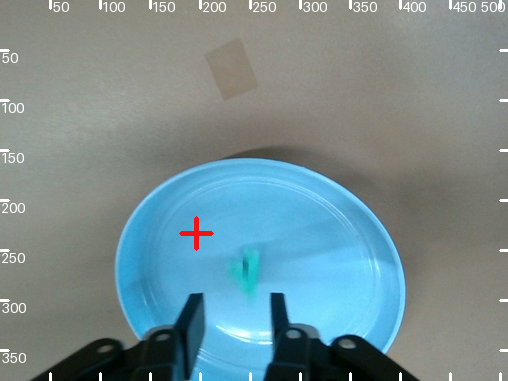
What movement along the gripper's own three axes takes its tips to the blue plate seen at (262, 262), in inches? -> 0.6 right, 0.3 up and 2.2 forward
